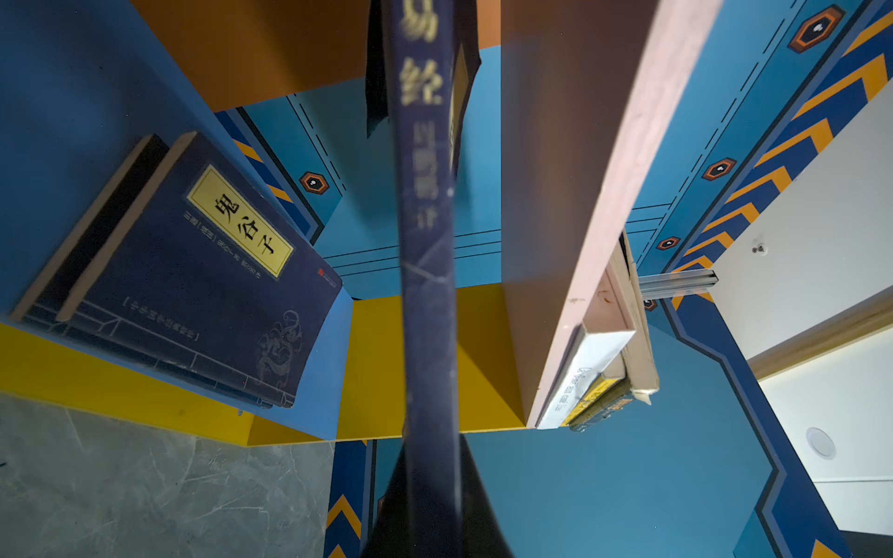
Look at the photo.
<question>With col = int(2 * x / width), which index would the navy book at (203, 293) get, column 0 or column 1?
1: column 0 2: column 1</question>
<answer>1</answer>
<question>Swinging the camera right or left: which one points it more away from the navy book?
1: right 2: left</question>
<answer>1</answer>
